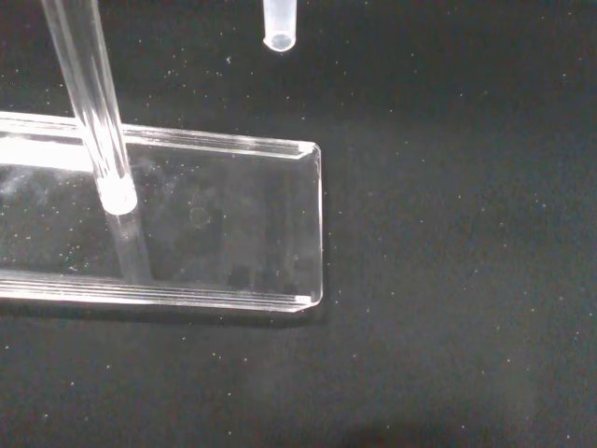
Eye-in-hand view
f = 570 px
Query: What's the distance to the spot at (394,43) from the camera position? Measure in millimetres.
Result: I'd estimate 372 millimetres.
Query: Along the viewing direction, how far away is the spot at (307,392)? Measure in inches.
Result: Depth: 9.8 inches.
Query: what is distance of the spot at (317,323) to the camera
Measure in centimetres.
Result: 26.5 centimetres from the camera.
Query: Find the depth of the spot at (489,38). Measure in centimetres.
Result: 38.8 centimetres or so.
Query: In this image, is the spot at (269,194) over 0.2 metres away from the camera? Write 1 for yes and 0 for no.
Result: 1
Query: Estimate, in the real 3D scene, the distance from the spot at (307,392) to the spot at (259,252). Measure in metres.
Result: Close to 0.069 metres.
